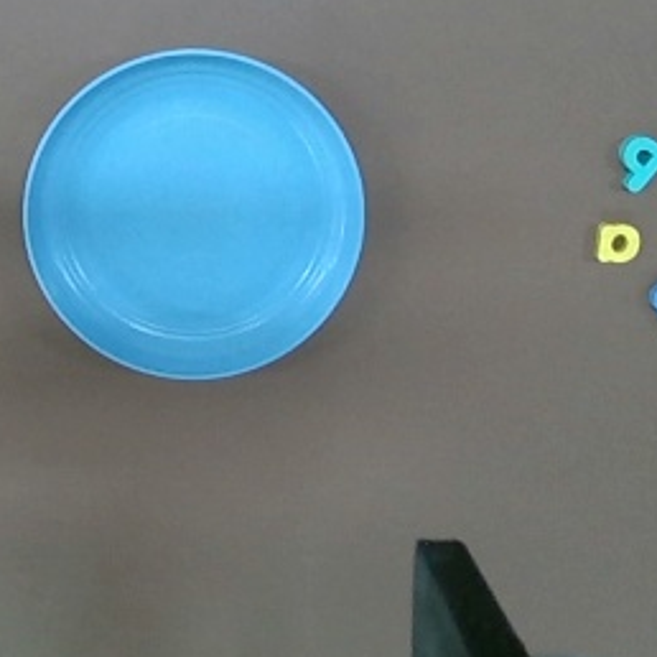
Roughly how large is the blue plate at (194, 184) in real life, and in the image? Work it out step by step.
Actual size ≈ 19.7 cm
Opposite edges: (24, 215), (362, 215)
Size in the image = 362 - 24 = 338 px
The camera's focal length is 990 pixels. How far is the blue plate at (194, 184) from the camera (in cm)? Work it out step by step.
Depth = focal length * actual size / size in the image = 990 * 19.7 / 338 = 57.7 cm
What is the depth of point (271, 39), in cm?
57.8
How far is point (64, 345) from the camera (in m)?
0.616
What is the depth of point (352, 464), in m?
0.638
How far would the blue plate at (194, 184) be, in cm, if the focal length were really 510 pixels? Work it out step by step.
Depth = focal length * actual size / size in the image = 510 * 19.7 / 338 = 29.7 cm
